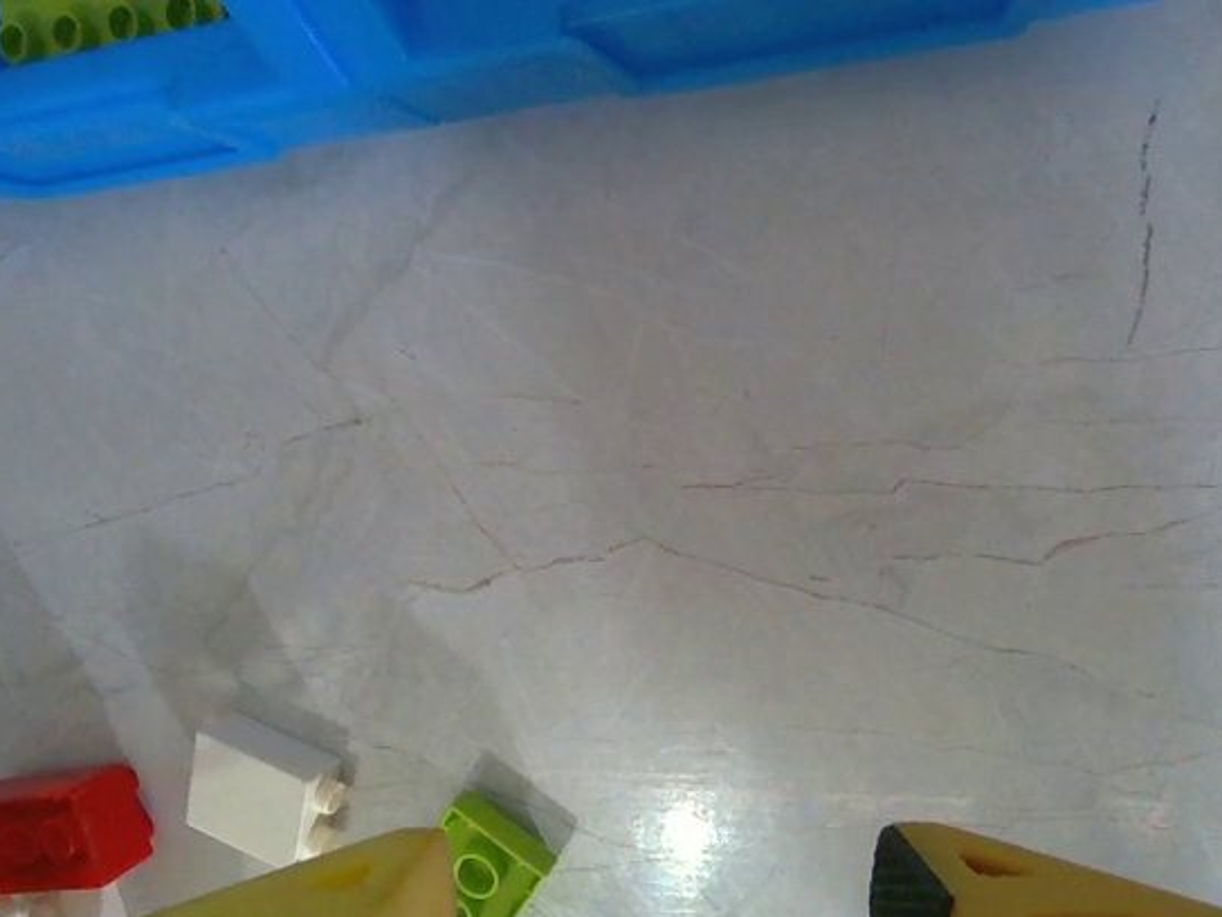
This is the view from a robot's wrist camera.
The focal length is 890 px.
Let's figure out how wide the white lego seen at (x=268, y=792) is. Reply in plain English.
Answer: The width of the white lego seen at (x=268, y=792) is 4.3 centimetres.
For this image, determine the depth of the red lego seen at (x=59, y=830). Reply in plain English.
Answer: The distance from the camera to the red lego seen at (x=59, y=830) comes out to 26.2 centimetres.
